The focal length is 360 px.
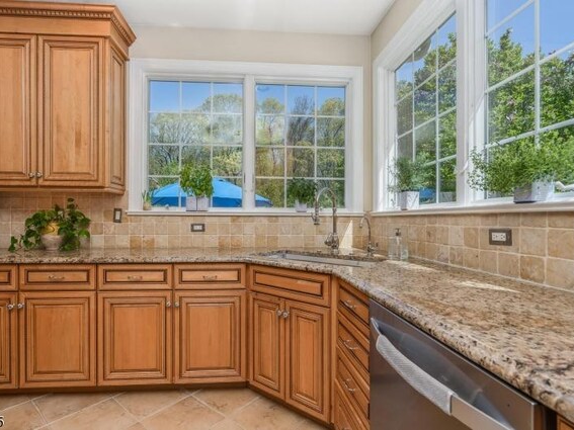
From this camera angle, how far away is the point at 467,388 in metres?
0.80

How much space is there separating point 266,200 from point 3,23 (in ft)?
7.39

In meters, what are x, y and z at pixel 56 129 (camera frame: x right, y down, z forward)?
(-1.63, -0.61, 2.47)

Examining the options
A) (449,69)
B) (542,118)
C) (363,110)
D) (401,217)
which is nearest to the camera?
(542,118)

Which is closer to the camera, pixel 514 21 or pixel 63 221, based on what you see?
pixel 514 21

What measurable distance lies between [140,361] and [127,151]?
161cm

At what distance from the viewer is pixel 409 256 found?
2.36 meters

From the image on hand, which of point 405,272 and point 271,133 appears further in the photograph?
point 271,133

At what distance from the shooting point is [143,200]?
9.54ft

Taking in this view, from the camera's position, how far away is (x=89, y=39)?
2.47 metres

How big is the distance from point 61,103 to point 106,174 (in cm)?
58

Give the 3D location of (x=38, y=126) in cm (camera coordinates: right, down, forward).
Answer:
(-174, -62, 245)

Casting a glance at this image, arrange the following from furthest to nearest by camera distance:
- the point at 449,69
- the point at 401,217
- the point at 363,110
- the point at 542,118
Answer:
the point at 363,110, the point at 401,217, the point at 449,69, the point at 542,118

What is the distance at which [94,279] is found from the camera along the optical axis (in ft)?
7.42

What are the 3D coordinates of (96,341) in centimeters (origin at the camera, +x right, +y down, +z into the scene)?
(-122, 81, 226)

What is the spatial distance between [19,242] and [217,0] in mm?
2370

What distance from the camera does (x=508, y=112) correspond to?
1.69 metres

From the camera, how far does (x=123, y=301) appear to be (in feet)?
7.49

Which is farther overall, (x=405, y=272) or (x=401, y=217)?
(x=401, y=217)

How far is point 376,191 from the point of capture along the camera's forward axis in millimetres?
3033

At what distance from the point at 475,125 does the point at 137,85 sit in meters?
2.48

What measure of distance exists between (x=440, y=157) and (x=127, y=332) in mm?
2271

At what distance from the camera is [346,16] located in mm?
2837
